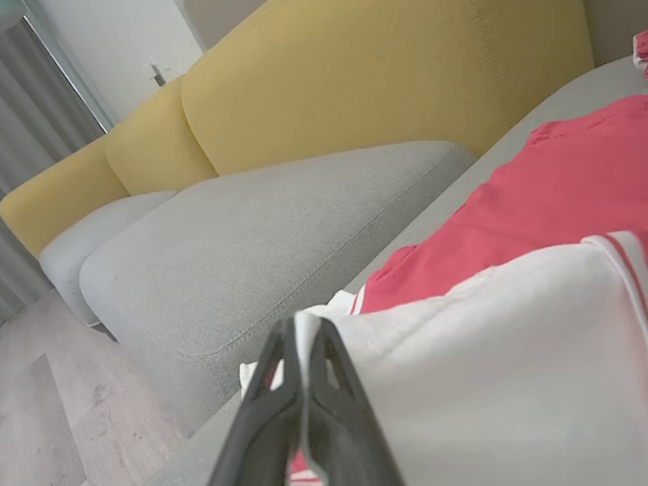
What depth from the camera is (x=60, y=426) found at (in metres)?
1.240

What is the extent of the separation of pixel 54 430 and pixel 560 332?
1.497m

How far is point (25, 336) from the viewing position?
228.8 centimetres

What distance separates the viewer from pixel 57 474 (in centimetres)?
102.2

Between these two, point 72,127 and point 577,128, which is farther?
point 72,127

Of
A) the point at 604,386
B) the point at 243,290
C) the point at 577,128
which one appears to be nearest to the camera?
the point at 604,386

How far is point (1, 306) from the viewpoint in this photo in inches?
112.65

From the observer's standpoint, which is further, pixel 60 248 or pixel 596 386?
pixel 60 248

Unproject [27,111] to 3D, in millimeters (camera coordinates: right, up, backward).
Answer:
(-1993, 886, -2979)

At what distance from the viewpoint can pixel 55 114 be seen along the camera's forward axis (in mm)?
3076

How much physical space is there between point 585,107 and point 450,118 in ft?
0.981

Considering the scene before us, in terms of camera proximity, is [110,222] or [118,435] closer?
[118,435]

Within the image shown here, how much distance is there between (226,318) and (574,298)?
1.438ft

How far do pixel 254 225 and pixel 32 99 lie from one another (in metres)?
3.094

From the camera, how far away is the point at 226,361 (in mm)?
494

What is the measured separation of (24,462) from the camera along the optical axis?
115.0 cm

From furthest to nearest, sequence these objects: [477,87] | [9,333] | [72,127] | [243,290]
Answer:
[72,127] → [9,333] → [477,87] → [243,290]

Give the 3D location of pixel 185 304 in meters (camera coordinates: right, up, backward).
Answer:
(-0.192, -0.085, -0.604)

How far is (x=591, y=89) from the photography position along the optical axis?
0.539 metres

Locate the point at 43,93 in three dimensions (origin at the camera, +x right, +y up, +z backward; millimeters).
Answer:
(-1910, 1019, -3033)

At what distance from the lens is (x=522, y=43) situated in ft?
2.329

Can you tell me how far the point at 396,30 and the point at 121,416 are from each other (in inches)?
43.50

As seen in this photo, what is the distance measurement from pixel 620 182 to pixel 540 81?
49.1 centimetres
